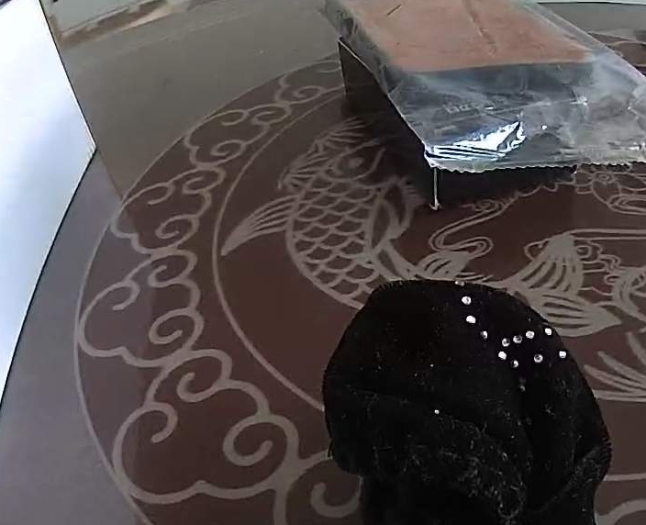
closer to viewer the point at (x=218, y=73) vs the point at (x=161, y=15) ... point at (x=218, y=73)
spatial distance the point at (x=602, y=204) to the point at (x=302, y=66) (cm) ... 19.3
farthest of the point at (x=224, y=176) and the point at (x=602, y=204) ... point at (x=224, y=176)
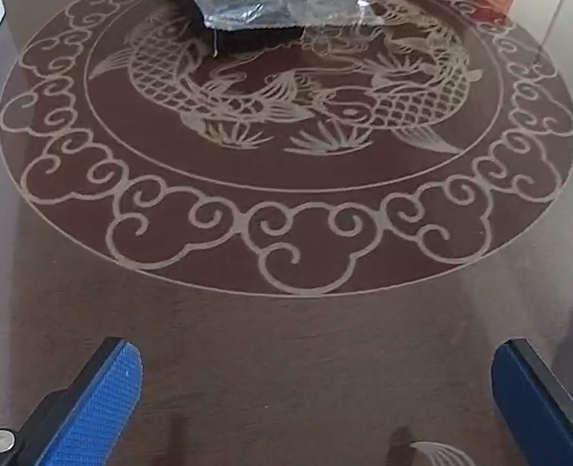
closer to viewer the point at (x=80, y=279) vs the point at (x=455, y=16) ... point at (x=80, y=279)
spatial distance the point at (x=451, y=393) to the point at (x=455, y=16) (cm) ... 27.9
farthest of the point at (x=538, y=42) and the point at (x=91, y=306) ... point at (x=538, y=42)
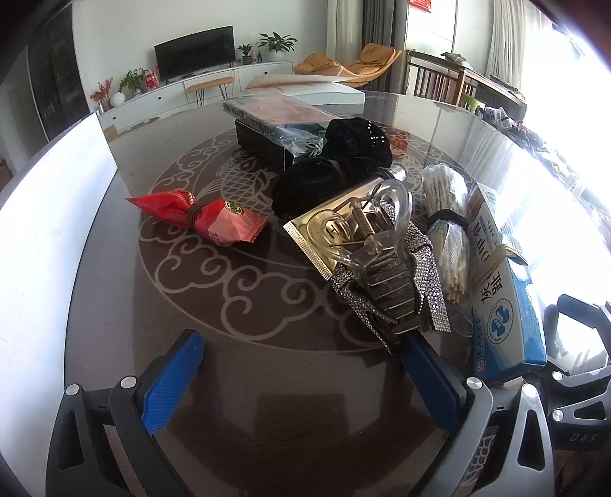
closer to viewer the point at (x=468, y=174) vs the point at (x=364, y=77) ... point at (x=468, y=174)
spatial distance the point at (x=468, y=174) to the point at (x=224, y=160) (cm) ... 29.7
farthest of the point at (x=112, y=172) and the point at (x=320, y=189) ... point at (x=112, y=172)
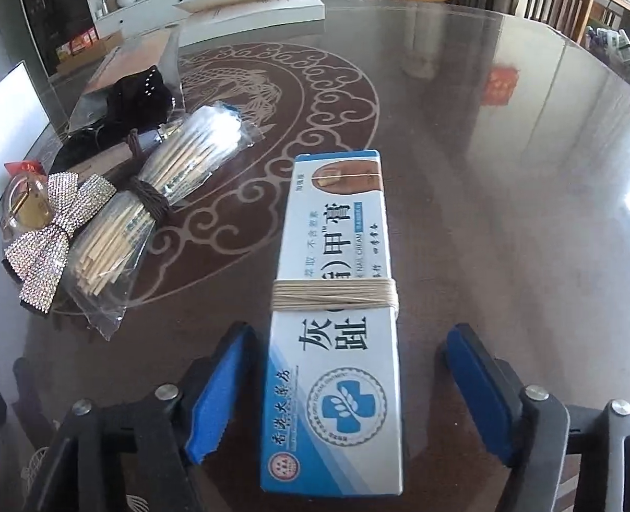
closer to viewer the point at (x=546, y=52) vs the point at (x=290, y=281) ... point at (x=290, y=281)
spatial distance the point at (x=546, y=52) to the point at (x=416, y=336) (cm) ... 47.9
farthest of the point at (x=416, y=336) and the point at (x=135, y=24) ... point at (x=135, y=24)
